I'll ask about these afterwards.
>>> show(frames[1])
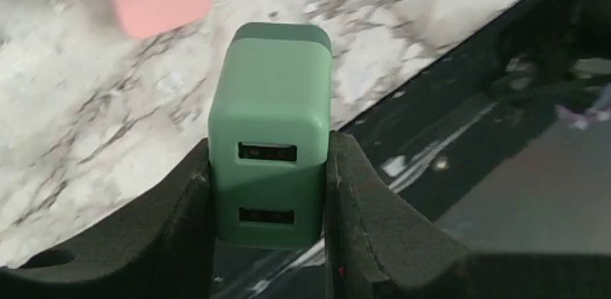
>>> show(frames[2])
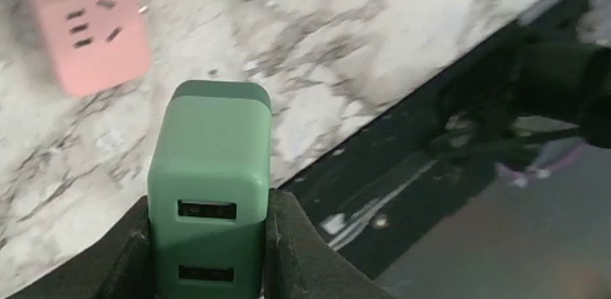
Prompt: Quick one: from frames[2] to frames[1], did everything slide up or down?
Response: up

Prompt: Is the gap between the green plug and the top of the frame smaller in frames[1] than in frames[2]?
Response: yes

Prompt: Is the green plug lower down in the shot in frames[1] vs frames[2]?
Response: no

